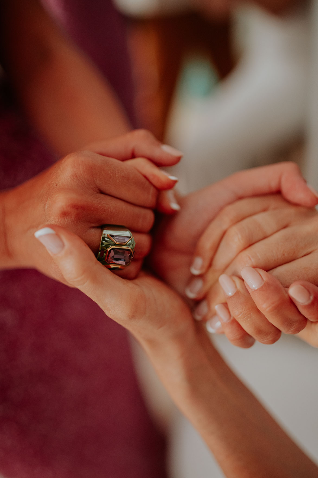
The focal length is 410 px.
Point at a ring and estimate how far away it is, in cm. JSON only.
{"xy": [116, 247], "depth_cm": 20.8}
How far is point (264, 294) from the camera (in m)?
0.211
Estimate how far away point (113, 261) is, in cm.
20.9
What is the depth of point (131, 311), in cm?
20.2
